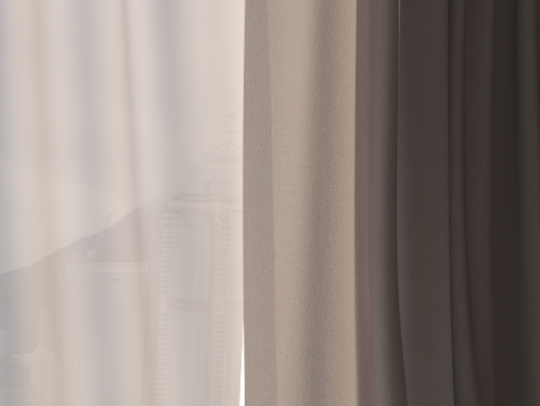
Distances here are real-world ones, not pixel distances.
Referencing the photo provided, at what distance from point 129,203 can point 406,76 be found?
2.26ft

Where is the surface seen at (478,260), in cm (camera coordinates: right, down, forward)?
(46, 13, 203)

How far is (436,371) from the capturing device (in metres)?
1.94

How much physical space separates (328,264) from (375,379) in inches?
9.9

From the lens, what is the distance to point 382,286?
6.06 ft

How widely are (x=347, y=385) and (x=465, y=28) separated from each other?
861 millimetres

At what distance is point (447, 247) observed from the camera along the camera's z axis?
1.97 m

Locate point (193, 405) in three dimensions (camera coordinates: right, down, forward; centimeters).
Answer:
(-15, 40, 183)

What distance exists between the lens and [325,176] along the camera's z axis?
187cm

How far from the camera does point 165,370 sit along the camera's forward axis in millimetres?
1813

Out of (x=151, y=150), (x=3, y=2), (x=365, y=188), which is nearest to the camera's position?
(x=3, y=2)

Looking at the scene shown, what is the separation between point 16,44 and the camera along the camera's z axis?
1.62 m

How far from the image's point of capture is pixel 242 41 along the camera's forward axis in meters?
1.87

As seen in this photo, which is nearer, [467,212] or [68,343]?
[68,343]

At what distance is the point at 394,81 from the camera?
189 centimetres

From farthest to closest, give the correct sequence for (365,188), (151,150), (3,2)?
(365,188), (151,150), (3,2)

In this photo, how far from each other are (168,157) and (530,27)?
0.90 metres

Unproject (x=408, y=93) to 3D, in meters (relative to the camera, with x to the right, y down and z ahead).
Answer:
(0.30, -0.24, 2.00)

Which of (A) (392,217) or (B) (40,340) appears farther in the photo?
(A) (392,217)

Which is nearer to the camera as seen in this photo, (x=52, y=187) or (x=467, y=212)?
(x=52, y=187)

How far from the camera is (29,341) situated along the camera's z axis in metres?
1.64

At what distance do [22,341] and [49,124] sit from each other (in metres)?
0.40

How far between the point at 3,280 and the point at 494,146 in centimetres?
117
